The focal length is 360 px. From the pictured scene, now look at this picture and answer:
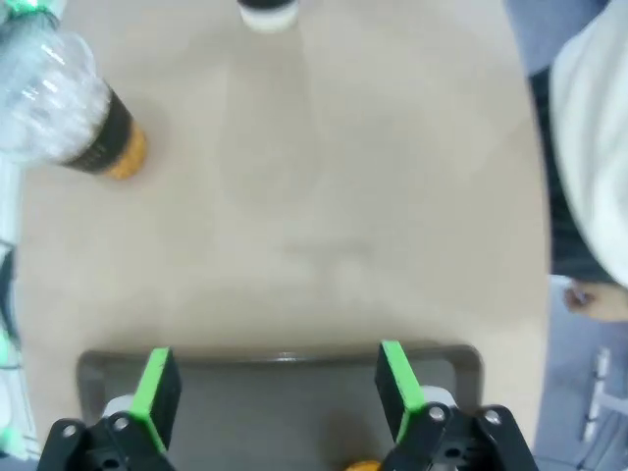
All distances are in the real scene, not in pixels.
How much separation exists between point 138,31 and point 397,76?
29.3 cm

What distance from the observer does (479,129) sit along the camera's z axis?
33.5cm

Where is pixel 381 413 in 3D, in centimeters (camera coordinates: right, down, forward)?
(6.5, 16.1, 31.2)

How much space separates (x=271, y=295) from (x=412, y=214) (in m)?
0.15

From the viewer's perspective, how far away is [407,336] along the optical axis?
0.32m

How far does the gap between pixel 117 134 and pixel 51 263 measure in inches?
6.86

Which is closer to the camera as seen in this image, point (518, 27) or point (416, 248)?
point (416, 248)

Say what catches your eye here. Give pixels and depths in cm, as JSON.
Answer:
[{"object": "paper cup", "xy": [267, 13], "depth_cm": 29.1}]

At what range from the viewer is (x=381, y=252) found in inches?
12.70

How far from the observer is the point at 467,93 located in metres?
0.34

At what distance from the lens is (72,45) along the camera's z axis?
6.21 inches

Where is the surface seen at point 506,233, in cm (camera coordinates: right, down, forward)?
(20.1, -1.4, 33.3)

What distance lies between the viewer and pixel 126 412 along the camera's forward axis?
0.08 metres

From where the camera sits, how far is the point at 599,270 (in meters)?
0.38

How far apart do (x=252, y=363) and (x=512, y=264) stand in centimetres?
27.9

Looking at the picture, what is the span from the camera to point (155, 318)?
30.6 centimetres

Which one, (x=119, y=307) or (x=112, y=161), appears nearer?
(x=112, y=161)

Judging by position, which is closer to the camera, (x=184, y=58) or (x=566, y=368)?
(x=184, y=58)
